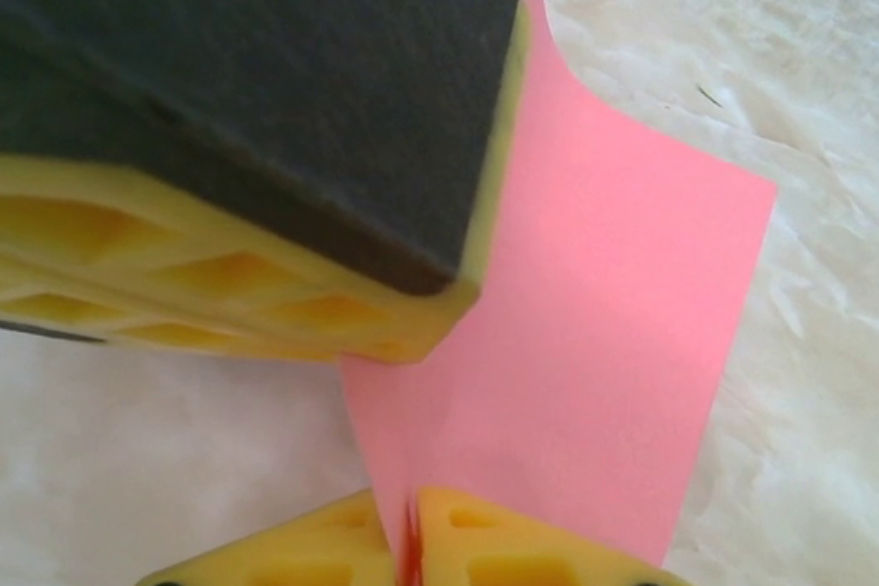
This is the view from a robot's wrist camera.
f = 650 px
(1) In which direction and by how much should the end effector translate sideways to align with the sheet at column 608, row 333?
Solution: Right 4.9 cm.
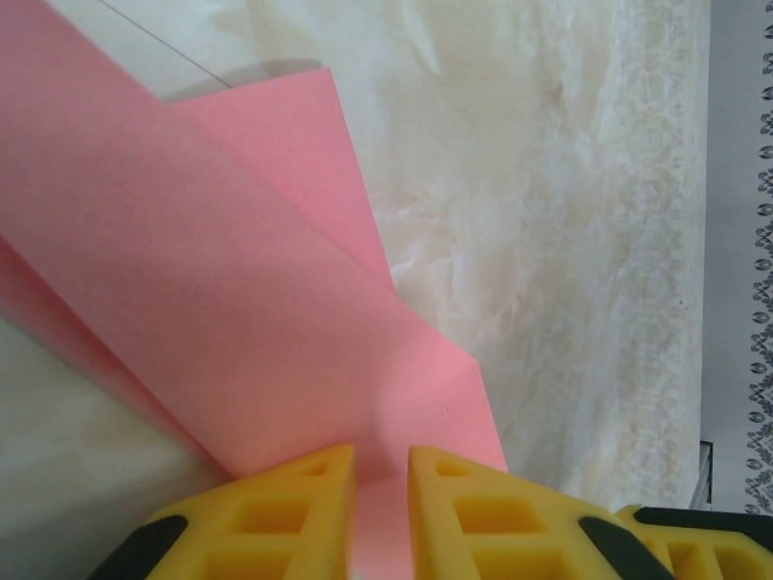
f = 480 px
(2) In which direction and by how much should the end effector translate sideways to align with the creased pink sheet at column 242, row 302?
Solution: Left 2.2 cm.
